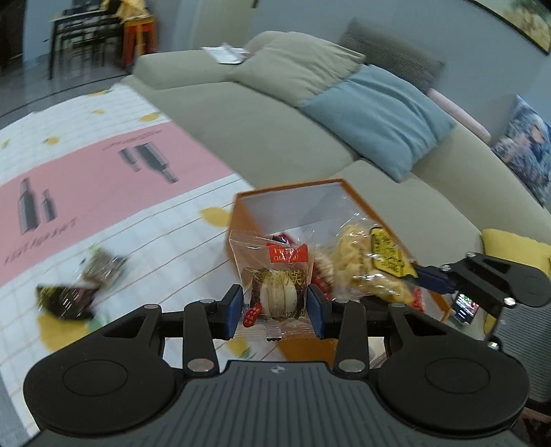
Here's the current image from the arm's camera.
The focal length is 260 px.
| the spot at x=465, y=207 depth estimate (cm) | 78.3 |
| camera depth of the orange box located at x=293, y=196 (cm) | 39.3 |
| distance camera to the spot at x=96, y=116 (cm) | 56.4 |
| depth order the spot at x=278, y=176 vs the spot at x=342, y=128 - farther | spot at x=342, y=128 |
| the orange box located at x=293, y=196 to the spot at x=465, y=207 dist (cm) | 79.6 |
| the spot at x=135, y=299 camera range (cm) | 30.3 |
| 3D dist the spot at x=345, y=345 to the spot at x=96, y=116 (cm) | 82.8 |
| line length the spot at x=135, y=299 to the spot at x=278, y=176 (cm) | 40.2 |
